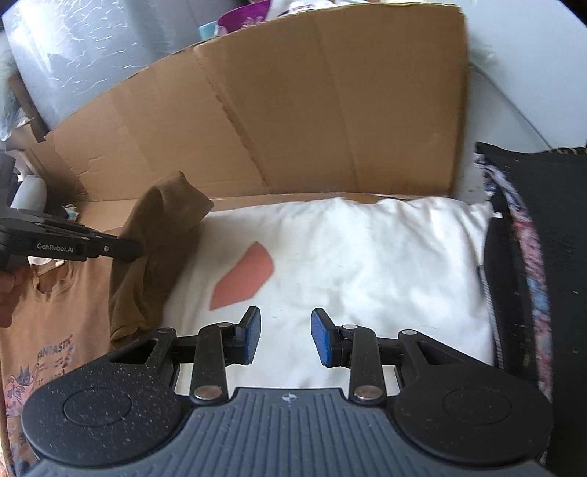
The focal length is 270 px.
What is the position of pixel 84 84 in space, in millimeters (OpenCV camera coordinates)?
(-369, -289, 324)

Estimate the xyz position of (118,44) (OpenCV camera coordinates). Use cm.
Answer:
(-26.3, -30.8, 27.1)

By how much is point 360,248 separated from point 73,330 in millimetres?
333

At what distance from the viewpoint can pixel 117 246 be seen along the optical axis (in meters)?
0.206

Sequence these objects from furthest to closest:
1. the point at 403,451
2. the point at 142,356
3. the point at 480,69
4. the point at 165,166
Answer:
the point at 165,166, the point at 480,69, the point at 142,356, the point at 403,451

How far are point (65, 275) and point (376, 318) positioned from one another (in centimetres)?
42.1

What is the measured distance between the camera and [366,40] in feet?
0.510

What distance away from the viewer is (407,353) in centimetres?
7.4

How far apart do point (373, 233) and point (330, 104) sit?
0.389 feet

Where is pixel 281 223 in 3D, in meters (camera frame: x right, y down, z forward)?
(-0.009, -0.021, 0.263)

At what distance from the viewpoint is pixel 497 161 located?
0.430 feet

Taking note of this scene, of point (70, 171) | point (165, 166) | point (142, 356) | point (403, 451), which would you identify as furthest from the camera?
point (70, 171)

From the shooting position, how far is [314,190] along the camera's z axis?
1.048ft

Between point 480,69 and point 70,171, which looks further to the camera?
point 70,171

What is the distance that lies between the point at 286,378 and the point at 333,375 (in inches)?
1.24

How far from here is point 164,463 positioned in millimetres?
33

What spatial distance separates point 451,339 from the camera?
151 mm

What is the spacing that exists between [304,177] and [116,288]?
22.9 centimetres

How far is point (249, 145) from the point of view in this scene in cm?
28.9

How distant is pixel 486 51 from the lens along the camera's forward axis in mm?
139

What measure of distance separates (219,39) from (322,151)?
0.149 m

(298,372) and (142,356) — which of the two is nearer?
(142,356)

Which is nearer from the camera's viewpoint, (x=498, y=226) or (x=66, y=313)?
(x=498, y=226)
